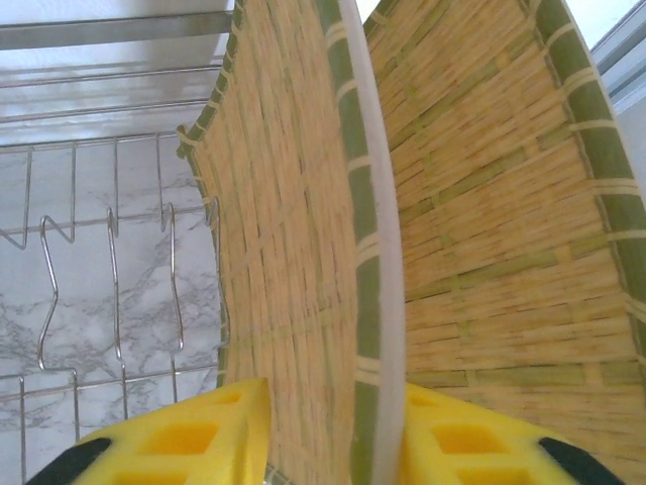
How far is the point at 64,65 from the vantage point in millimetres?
235

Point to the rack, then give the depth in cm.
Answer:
[112,274], 29.3 cm

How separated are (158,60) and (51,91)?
7.6cm

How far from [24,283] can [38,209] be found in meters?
0.056

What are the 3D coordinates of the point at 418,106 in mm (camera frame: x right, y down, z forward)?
(40, -58, 165)

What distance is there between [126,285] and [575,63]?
0.961ft

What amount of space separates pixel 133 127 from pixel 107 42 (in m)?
0.084

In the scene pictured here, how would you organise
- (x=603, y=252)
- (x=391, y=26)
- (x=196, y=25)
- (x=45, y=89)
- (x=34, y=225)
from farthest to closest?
(x=34, y=225) > (x=45, y=89) > (x=196, y=25) > (x=391, y=26) > (x=603, y=252)

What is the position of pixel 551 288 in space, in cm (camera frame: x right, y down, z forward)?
(6.9, 1.3, 11.8)

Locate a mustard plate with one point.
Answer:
[294,202]

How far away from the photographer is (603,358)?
0.342 ft

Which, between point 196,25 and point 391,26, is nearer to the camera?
point 391,26

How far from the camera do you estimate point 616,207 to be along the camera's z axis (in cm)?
10.4

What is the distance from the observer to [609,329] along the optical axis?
10.3 centimetres

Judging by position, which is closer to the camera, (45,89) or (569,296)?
(569,296)

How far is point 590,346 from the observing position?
0.107 meters

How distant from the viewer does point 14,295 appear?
28.4 cm

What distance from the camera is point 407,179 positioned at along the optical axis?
17.2 centimetres

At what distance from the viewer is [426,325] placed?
0.527 feet
